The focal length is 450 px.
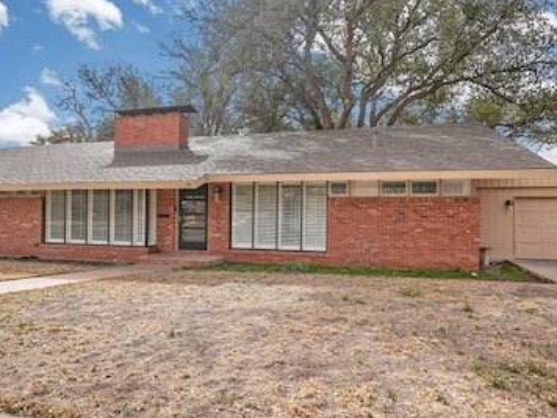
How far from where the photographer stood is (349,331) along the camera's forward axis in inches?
193

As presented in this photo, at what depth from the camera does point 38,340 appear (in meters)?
4.40

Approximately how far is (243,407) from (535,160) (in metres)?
8.78

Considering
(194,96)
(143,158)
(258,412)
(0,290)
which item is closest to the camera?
(258,412)

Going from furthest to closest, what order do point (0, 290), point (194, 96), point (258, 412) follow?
point (194, 96), point (0, 290), point (258, 412)

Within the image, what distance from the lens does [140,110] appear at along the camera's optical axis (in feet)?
47.0

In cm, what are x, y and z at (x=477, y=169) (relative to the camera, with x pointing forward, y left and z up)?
(919, -403, 79)

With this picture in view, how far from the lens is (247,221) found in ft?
37.5

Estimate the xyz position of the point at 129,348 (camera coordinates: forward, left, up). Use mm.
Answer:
(4207, 1424, -1325)

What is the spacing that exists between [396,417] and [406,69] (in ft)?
56.3

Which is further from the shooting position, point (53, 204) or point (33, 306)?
point (53, 204)

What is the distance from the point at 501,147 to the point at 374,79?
8949mm

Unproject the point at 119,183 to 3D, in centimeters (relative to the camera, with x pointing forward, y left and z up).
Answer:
(1111, 400, 63)

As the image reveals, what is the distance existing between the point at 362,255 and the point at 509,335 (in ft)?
18.7

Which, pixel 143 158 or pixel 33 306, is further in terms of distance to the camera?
pixel 143 158

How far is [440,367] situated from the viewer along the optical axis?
12.5 ft

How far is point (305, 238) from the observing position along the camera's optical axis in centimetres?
1100

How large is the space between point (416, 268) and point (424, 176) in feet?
7.02

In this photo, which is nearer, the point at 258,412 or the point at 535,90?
the point at 258,412

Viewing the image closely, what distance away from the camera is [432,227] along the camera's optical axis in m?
10.2

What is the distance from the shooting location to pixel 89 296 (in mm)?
6743

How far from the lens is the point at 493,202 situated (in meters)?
12.8

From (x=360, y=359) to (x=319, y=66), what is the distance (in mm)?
17604
